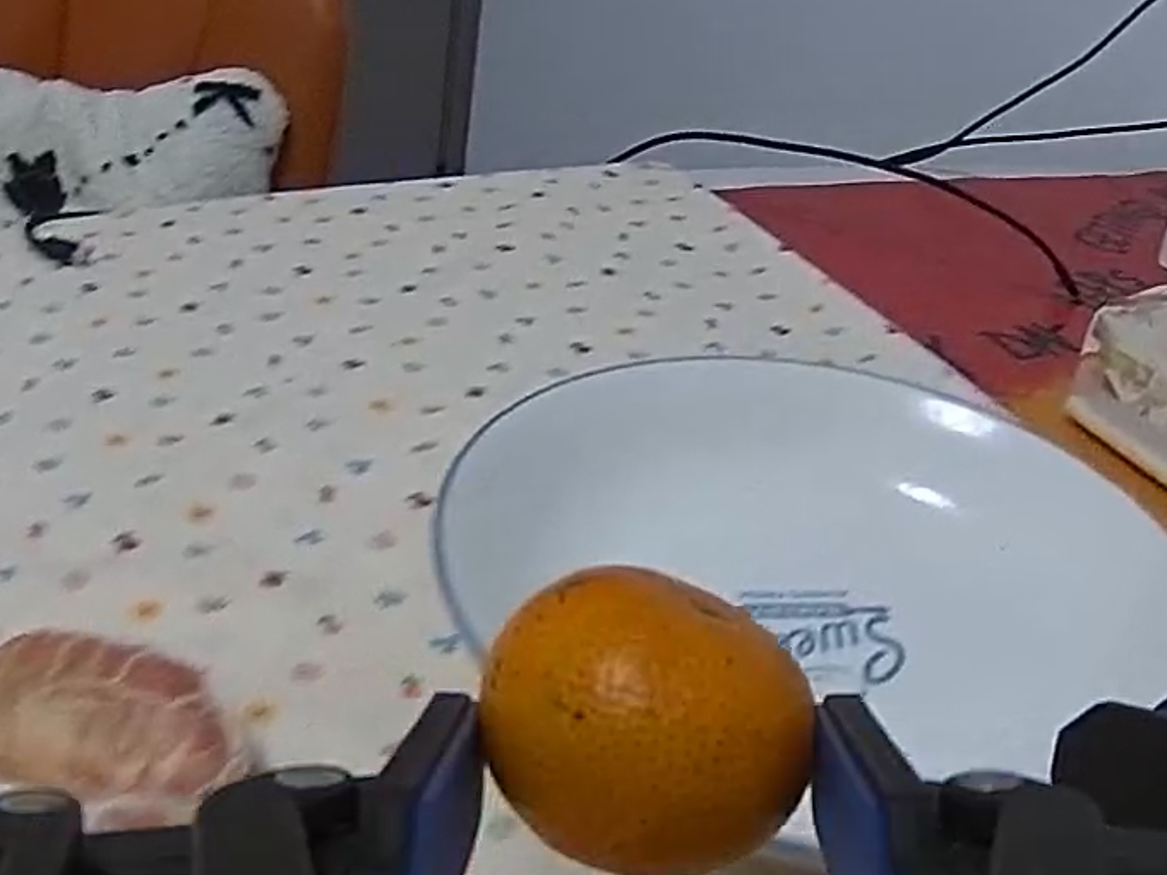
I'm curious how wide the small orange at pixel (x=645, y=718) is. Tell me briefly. The small orange at pixel (x=645, y=718): about 3.9 centimetres.
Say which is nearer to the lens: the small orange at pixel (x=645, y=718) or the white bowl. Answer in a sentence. It's the small orange.
